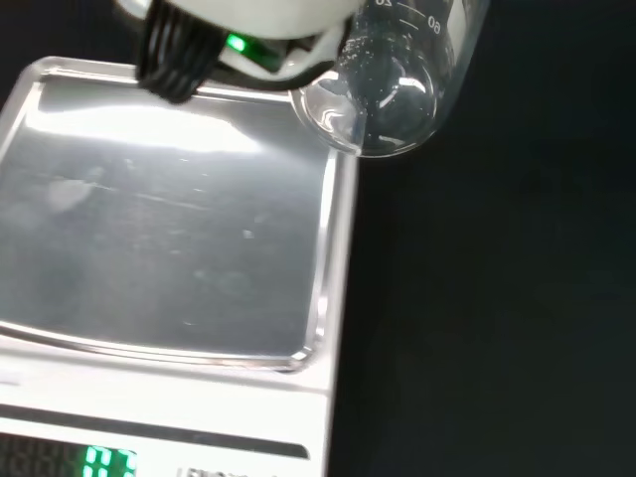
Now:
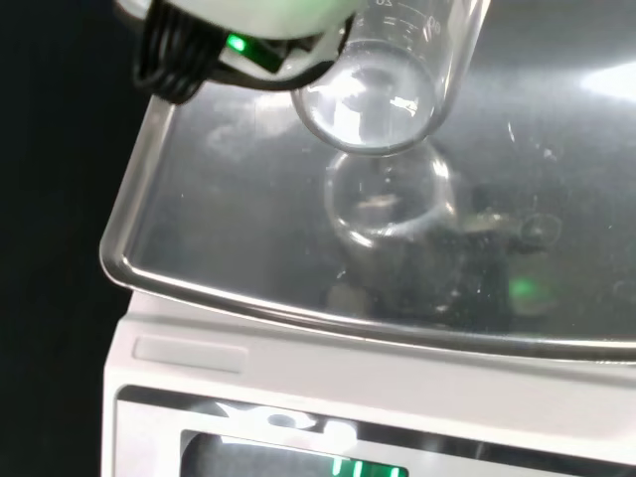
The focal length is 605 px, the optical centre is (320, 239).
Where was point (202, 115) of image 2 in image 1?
[9, 193]
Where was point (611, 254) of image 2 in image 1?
[276, 299]
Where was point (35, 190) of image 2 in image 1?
out of view
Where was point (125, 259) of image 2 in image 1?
out of view
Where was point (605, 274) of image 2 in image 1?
[270, 311]
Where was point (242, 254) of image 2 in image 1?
[25, 295]
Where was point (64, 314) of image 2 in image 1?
out of view
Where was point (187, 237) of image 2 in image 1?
out of view
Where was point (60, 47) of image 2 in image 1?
out of view
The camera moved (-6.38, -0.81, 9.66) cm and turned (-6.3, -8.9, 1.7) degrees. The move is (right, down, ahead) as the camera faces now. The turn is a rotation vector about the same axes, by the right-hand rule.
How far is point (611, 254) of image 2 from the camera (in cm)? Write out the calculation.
Same point in image 1: (276, 299)
Lens distortion: small
Corrected for the turn = (276, 299) rotated by (6.3, 8.9, -1.7) degrees = (371, 232)
Shift in x = 371 - 611 = -240 px
Pixels from centre = 371 - 320 = 51 px
Depth = (focal length * move right - pixels from centre * move ahead) / shift = (605 * (-6.38) - 51 * 9.66) / (-240) = (-3859.9 - 492.66) / (-240) = -4352.56 / (-240) = 18.1 cm
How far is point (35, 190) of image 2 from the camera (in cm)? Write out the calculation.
Same point in image 1: out of view, so can't triangulate
Depth ~ 24.9 cm
